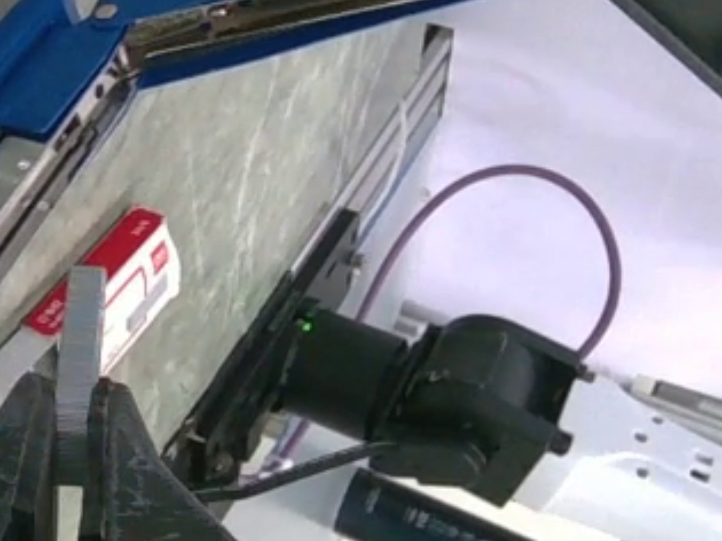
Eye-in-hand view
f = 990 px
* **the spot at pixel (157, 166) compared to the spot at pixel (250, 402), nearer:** The spot at pixel (157, 166)
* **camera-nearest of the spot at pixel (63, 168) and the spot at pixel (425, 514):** The spot at pixel (63, 168)
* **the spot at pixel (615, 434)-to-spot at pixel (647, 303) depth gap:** 335 mm
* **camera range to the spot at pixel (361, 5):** 250 mm
